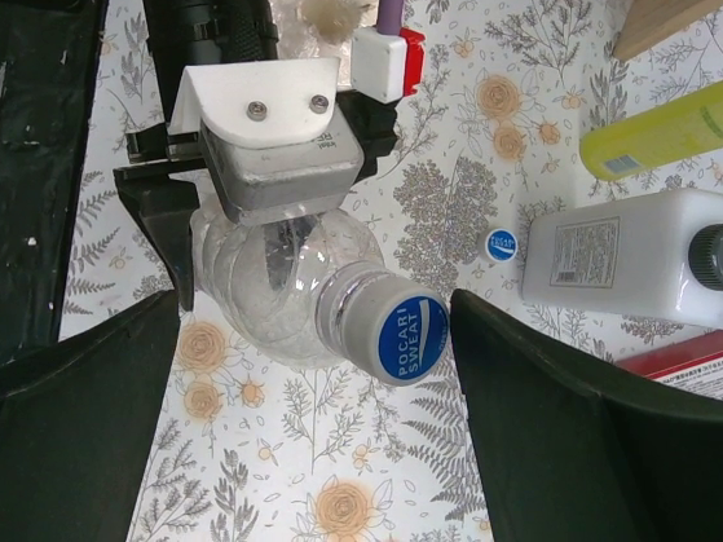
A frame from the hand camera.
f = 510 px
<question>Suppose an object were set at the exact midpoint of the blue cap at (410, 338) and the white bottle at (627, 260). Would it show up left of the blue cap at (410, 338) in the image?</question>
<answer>No.</answer>
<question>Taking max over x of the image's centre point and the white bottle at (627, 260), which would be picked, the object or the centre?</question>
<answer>The object.</answer>
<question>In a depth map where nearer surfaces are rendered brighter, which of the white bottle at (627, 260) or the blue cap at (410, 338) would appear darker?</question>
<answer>The white bottle.</answer>
